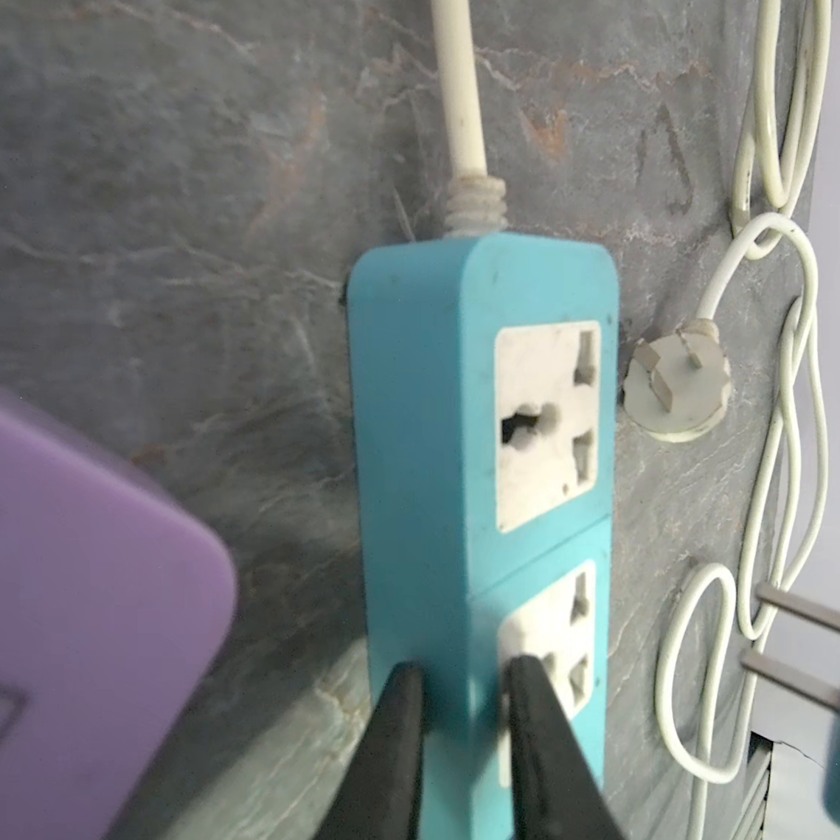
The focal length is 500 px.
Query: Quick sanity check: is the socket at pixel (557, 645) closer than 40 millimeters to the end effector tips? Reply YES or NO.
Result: YES
